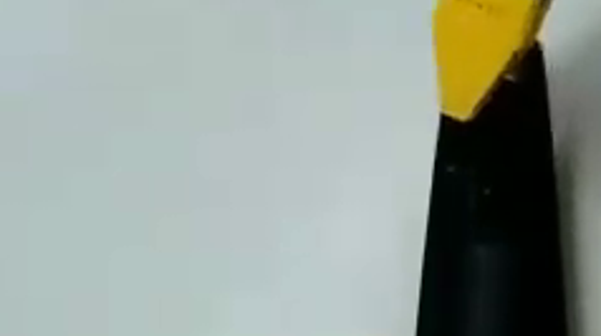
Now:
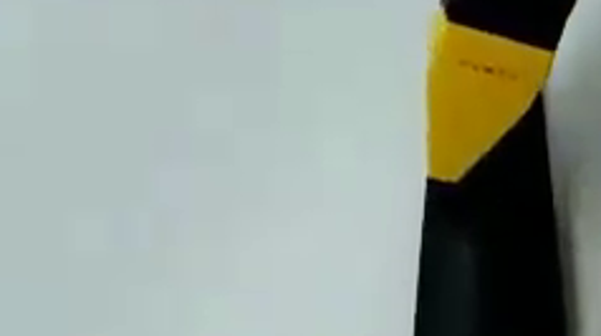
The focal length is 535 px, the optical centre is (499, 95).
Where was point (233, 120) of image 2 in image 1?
[276, 110]
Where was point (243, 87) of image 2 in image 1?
[287, 78]
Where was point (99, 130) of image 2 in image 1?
[140, 115]
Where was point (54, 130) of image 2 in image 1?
[94, 114]
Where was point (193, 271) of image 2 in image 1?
[230, 256]
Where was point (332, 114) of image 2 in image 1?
[376, 108]
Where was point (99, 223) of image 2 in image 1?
[137, 206]
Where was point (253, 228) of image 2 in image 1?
[293, 216]
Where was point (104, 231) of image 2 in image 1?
[142, 213]
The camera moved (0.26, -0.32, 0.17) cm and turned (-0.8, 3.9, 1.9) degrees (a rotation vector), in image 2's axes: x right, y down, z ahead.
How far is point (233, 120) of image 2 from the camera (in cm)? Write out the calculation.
In image 1: (276, 110)
Lens distortion: too large to triangulate
Estimated depth: about 19.1 cm
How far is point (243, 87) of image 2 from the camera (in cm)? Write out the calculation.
In image 1: (287, 78)
Lens distortion: too large to triangulate
Estimated depth: about 20.5 cm
